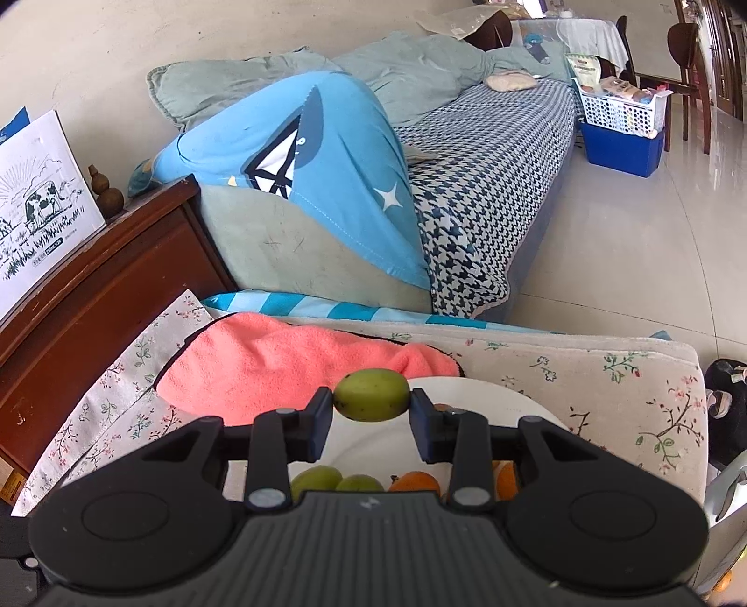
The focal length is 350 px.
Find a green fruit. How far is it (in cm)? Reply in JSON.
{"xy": [371, 395], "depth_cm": 13.3}
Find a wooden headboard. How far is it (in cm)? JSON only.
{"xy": [94, 280], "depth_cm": 33.3}
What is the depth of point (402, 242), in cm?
30.9
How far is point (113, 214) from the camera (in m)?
0.46
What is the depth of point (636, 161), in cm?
103.1
